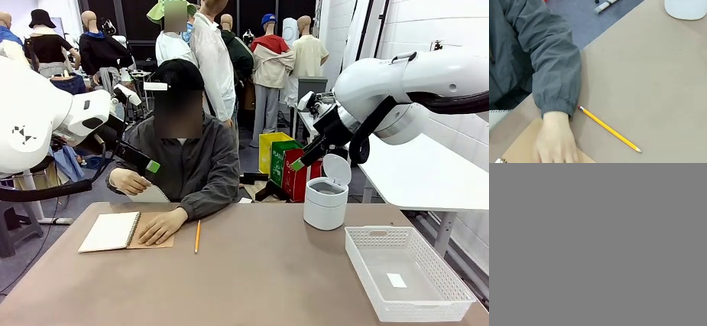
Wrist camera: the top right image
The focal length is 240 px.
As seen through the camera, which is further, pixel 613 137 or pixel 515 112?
pixel 515 112

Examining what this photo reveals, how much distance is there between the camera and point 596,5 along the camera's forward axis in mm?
2192

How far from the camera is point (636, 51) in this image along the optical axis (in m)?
0.629

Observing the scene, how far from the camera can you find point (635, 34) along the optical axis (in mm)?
662

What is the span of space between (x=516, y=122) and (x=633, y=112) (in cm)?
29.4

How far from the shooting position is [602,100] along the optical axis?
1.868 ft

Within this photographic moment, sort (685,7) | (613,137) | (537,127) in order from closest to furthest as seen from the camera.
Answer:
1. (613,137)
2. (537,127)
3. (685,7)

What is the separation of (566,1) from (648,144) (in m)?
2.107

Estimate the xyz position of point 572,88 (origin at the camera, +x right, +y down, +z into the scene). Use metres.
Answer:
(-0.057, 0.014, 0.536)

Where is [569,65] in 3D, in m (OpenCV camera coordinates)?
(-0.066, -0.038, 0.567)

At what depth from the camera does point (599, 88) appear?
58.9 cm

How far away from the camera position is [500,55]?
58.3 cm

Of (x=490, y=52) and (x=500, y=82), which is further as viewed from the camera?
(x=500, y=82)

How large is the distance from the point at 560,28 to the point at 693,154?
44.1 cm

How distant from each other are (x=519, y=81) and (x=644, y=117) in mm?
370

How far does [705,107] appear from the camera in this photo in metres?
0.507

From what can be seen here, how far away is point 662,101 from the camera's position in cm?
53.6

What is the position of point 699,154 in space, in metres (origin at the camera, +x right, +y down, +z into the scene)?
(0.210, 0.150, 0.454)

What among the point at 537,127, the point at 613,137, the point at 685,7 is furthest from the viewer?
the point at 685,7

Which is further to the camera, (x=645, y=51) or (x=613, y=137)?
(x=645, y=51)

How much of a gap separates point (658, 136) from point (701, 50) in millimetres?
266

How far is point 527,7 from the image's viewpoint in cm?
57.0

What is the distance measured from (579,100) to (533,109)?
123mm
